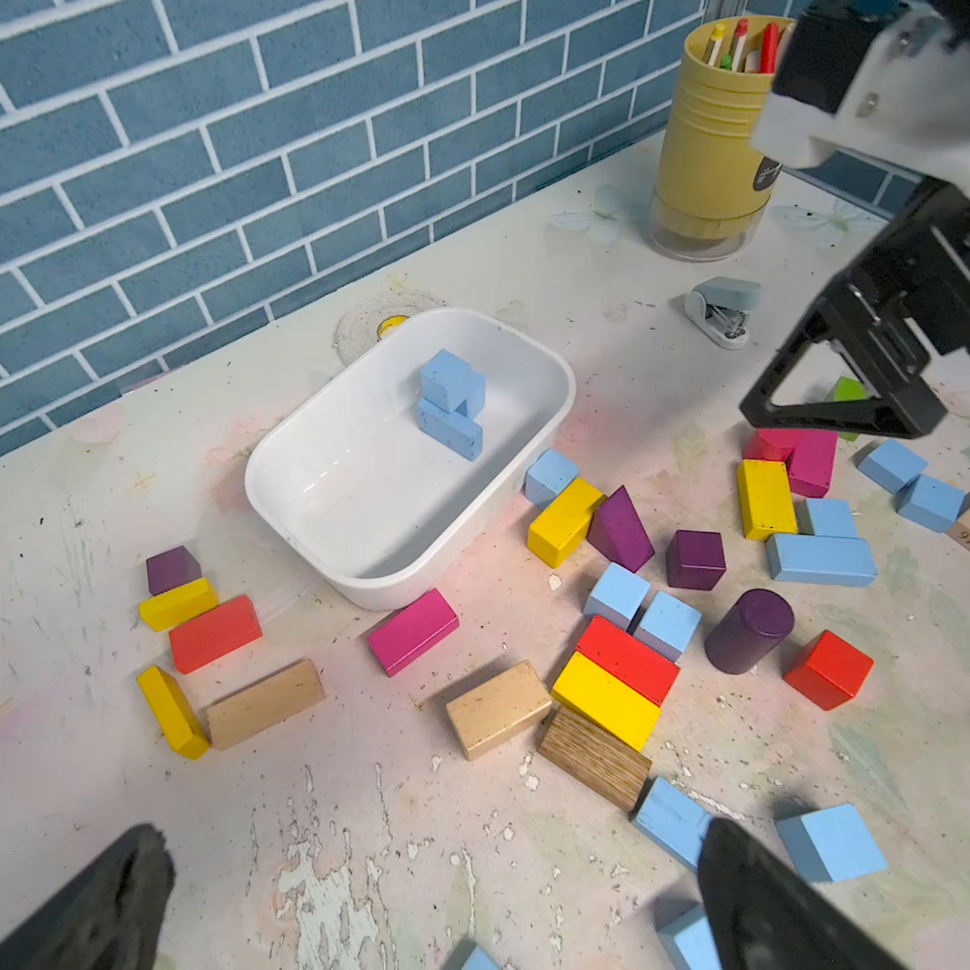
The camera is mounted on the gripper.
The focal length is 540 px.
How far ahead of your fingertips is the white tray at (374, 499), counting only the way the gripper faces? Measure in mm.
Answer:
339 mm.
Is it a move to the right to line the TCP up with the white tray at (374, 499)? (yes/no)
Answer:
No.
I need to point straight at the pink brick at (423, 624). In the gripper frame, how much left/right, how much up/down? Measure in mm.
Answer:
Left: 4 mm and down: 141 mm.
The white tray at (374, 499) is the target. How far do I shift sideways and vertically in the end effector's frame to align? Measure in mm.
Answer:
Left: 45 mm and down: 99 mm.
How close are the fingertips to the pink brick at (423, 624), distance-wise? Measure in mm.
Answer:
278 mm.
